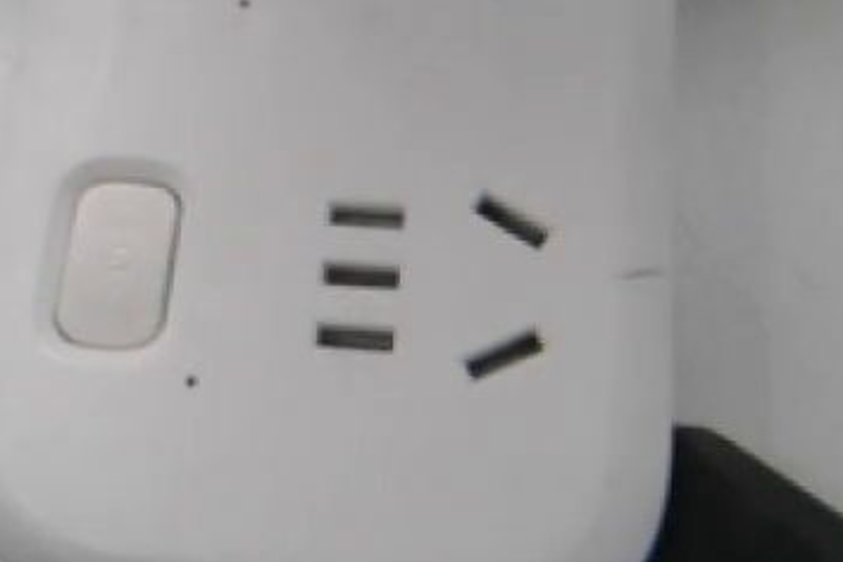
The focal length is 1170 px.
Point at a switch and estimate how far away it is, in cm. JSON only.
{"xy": [120, 253], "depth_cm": 11.8}
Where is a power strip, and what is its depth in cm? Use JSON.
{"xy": [315, 360], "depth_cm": 11.2}
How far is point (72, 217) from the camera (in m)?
0.121
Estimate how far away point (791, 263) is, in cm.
14.3
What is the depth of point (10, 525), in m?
0.111
